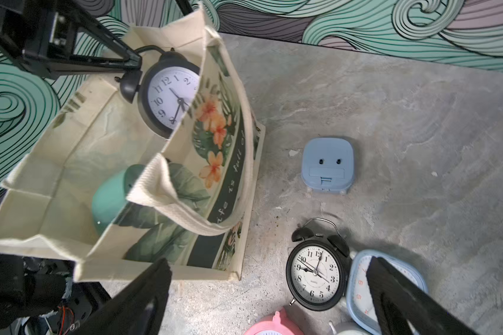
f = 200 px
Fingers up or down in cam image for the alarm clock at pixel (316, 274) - Down
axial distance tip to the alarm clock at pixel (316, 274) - 5 inches
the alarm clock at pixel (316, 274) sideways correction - Right: 3 inches
